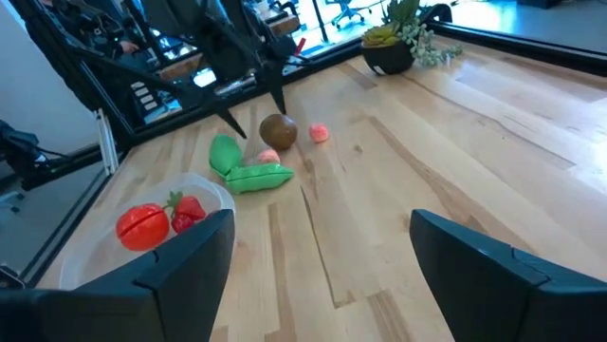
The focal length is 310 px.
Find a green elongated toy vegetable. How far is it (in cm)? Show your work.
Position in the image: (264, 176)
Endpoints: (225, 181), (293, 173)
Size in pixels = √((293 − 225)² + (181 − 173)²) = 68 px
Real size ≈ 8.8 cm
Distance = focal length × real size ÷ size in pixels = 310 × 8.8 ÷ 68 = 40.1 cm
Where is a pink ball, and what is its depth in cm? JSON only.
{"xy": [319, 132], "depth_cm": 42.6}
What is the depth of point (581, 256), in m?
0.20
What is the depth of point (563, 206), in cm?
23.3
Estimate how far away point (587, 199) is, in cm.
23.0
